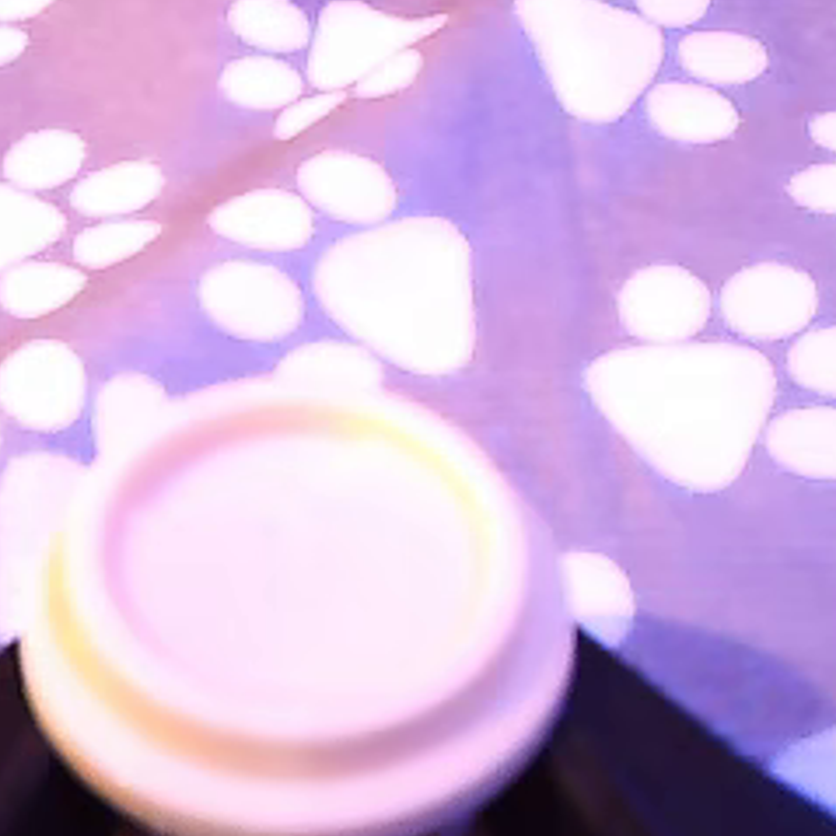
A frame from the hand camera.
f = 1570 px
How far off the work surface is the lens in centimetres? 12.7
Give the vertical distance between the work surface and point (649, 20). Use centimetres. 0.0
